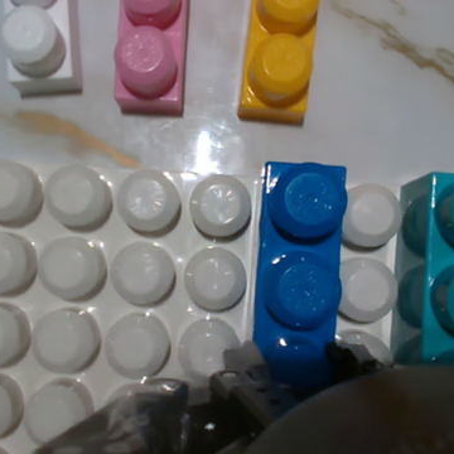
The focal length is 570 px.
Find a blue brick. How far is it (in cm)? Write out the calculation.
Location: (296, 300)
Opposite edges: (258, 273), (338, 278)
Size in pixels = sqrt((338 - 258)^2 + (278 - 273)^2) = 80 px
True size: about 3.1 cm
Depth = focal length * true size / size in pixels = 570 * 3.1 / 80 = 22.1 cm
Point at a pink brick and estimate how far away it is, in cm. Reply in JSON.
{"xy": [151, 43], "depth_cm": 25.1}
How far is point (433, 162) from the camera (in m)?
0.281
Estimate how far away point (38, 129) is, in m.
0.289
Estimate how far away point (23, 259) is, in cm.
25.3
